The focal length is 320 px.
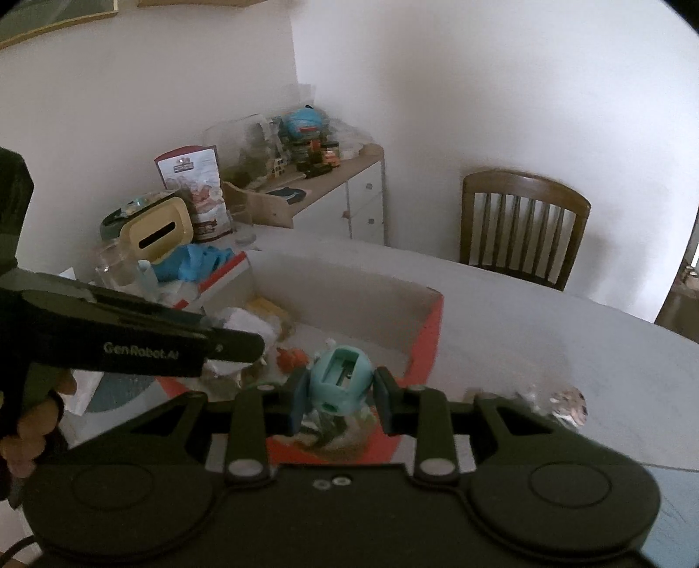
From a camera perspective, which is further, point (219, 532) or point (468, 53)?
point (468, 53)

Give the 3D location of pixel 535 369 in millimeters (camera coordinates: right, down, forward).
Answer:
(248, 92, 359)

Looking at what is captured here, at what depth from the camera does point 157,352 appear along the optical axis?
4.56 inches

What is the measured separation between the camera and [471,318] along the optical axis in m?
0.447

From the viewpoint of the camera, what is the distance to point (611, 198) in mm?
796

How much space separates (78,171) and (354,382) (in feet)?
2.623

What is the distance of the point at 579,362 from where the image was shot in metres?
0.353

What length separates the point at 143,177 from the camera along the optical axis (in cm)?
69.6

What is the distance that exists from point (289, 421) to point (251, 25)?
124.1 cm

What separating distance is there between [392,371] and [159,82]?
897 mm

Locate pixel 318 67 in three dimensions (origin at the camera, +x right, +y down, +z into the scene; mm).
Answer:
(-95, -898, 1030)

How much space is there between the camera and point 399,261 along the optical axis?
583 mm

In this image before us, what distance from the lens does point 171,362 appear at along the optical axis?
0.122 meters

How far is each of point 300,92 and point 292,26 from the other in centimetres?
30.8

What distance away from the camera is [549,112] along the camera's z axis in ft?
2.504

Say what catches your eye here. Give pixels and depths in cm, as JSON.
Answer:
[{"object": "yellow tissue box", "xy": [160, 230], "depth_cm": 60.7}, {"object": "teal pencil sharpener", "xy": [341, 385], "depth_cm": 13.5}, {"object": "shiny wrapper", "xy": [564, 404], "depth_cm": 28.2}, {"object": "food bag", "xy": [197, 192], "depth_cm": 65.8}, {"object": "cluttered sideboard", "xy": [332, 175], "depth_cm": 97.0}, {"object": "round white table", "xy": [546, 332], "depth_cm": 40.4}]

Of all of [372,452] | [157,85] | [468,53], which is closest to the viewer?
[372,452]

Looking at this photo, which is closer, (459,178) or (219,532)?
(219,532)
